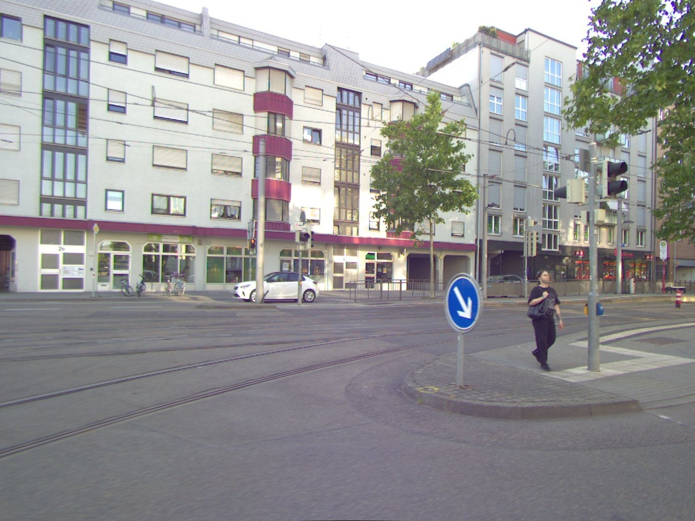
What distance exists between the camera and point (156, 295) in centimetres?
2053

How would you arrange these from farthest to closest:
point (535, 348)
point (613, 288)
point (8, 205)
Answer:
point (613, 288) → point (8, 205) → point (535, 348)

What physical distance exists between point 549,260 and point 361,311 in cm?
3508

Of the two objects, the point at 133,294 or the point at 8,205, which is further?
the point at 8,205

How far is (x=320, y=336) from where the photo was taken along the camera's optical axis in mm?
9076

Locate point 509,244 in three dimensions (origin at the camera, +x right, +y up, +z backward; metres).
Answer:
(15.22, 1.48, -39.88)

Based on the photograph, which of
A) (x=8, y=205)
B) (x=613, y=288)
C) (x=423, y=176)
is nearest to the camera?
(x=423, y=176)

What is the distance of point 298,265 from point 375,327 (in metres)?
23.7

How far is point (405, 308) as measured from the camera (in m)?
15.7

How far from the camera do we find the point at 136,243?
25.4 meters

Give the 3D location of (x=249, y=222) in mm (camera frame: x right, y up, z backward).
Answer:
(-5683, 2086, -24801)

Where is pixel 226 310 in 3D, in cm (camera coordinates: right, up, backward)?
(-386, -152, -1364)

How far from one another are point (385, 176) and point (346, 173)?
465 inches

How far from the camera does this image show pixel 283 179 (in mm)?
29182

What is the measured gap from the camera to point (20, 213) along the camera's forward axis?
22113 millimetres

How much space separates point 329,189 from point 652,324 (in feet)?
76.2

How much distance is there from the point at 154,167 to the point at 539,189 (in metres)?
34.5

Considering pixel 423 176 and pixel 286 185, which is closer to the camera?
pixel 423 176

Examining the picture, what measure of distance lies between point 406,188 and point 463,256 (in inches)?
772

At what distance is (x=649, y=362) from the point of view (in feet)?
22.6

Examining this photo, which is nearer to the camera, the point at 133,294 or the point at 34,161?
the point at 133,294

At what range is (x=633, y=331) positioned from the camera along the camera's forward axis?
33.0 ft

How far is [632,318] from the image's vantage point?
532 inches
